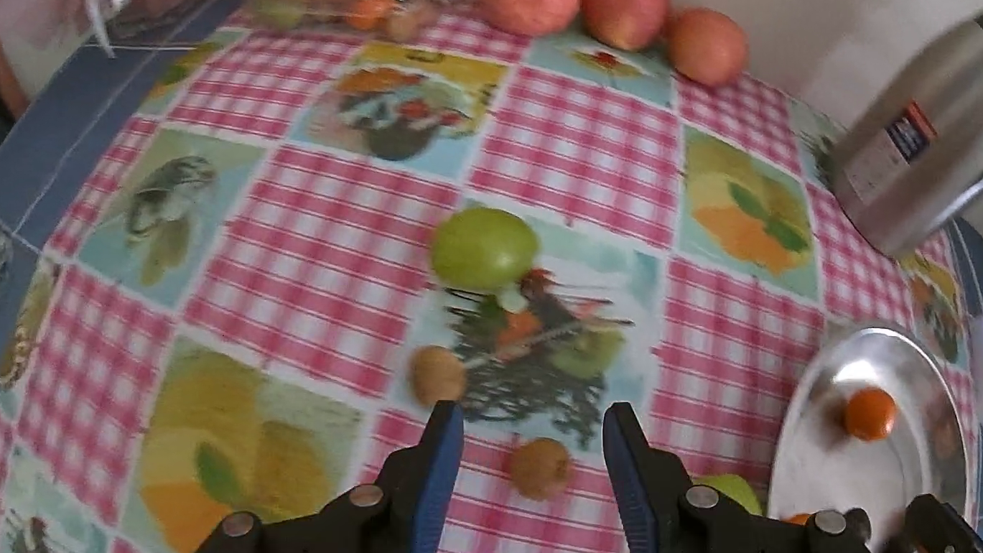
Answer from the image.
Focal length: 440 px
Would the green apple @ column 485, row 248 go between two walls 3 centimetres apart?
nope

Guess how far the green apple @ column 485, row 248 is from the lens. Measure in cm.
19.2 centimetres.

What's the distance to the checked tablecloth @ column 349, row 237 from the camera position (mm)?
Estimated at 216 millimetres.

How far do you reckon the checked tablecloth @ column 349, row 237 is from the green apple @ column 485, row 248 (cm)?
Roughly 7.9 centimetres in a straight line.

